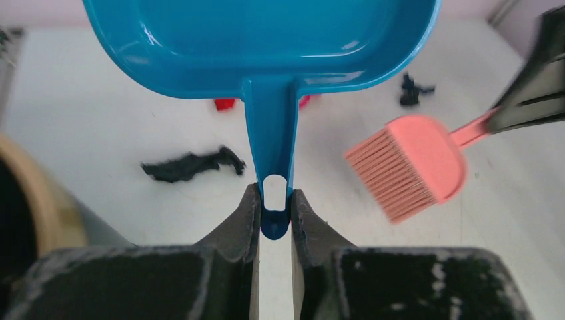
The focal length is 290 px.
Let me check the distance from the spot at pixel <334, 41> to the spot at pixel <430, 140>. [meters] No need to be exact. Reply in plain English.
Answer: From the spot at pixel <334, 41> to the spot at pixel <430, 140> it is 0.26 m.
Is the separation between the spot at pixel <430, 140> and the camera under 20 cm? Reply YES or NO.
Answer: NO
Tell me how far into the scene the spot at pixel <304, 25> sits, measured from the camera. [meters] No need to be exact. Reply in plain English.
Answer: The estimated depth of the spot at pixel <304, 25> from the camera is 0.12 m.
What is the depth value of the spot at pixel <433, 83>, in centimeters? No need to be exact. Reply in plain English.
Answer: The spot at pixel <433, 83> has a depth from the camera of 62 cm.
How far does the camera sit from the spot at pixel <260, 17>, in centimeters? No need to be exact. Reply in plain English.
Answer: The estimated depth of the spot at pixel <260, 17> from the camera is 11 cm.
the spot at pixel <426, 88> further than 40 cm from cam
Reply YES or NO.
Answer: YES
